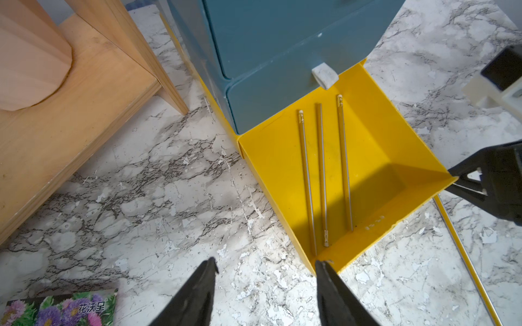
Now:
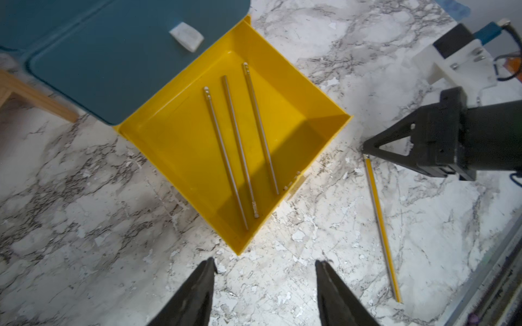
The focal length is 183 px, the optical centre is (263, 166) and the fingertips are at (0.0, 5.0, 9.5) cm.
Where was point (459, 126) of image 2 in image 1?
out of view
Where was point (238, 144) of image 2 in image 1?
[321, 171]
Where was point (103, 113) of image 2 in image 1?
[239, 126]
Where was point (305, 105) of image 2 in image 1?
[394, 149]
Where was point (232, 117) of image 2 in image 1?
[320, 143]
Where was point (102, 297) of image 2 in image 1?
[179, 273]
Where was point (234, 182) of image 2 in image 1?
[311, 206]
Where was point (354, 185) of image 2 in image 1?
[430, 244]
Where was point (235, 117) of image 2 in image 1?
[322, 144]
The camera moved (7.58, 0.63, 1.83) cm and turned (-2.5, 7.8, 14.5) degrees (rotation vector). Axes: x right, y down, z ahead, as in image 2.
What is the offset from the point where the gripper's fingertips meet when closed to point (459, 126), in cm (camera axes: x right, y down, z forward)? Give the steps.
Match in image 1: out of view, so can't triangulate
Depth by eye ≈ 15.1 cm
Right of the camera ≈ 16.2 cm
Down from the camera ≈ -3.1 cm
From the fingertips = (right, down, depth) - fingertips = (16.2, -3.1, 15.1) - (0.0, 5.0, 9.5) = (16.2, -8.1, 5.6) cm
Between the fingers? no
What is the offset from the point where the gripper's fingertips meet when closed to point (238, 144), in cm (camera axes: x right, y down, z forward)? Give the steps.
Match in image 1: (321, 171)
Lens distortion: small
Without the rotation = (321, 171) rotated by (2.5, -7.8, -14.5) degrees = (293, 152)
Parallax in x = 293 - 238 = 55 px
Pixels from centre = 293 - 263 = 30 px
Depth = (focal length * move right - pixels from centre * move ahead) / parallax = (183 * 7.58 - 30 * 1.83) / 55 = (1387.14 - 54.9) / 55 = 1332.24 / 55 = 24.2 cm
Right of the camera ≈ -3.3 cm
Down from the camera ≈ -2.7 cm
From the fingertips = (right, down, depth) - fingertips = (-3.3, -2.7, 24.2) - (0.0, 5.0, 9.5) = (-3.3, -7.7, 14.7) cm
Between the fingers? no
